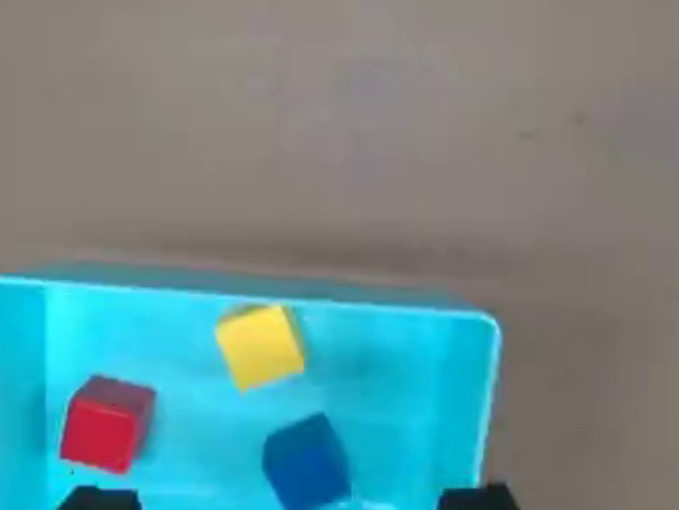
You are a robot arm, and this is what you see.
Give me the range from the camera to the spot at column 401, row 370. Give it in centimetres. Roughly 52.3 centimetres.
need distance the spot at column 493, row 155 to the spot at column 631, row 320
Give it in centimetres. About 16.6 centimetres, straight-line.
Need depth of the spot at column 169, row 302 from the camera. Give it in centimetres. Maybe 50.9 centimetres.
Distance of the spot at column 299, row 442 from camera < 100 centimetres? Yes.
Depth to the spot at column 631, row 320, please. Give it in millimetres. 524 millimetres.
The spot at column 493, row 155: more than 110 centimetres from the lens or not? No.
